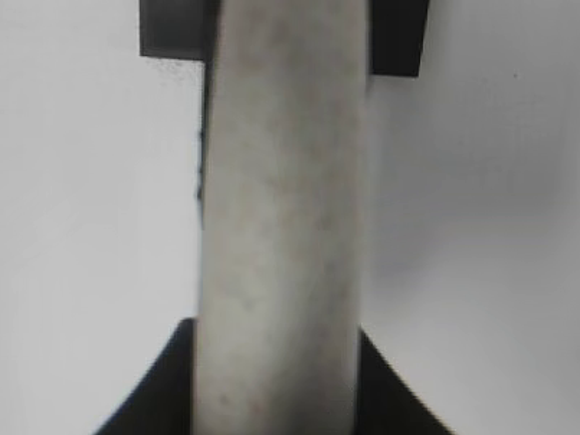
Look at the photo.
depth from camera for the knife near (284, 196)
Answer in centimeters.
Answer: 8.2 cm
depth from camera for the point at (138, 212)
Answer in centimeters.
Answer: 22.7 cm
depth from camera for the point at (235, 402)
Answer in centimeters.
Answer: 8.4 cm
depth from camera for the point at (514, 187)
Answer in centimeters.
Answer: 22.2 cm
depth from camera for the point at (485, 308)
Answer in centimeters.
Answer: 24.0 cm
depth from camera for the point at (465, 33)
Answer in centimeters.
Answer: 20.2 cm
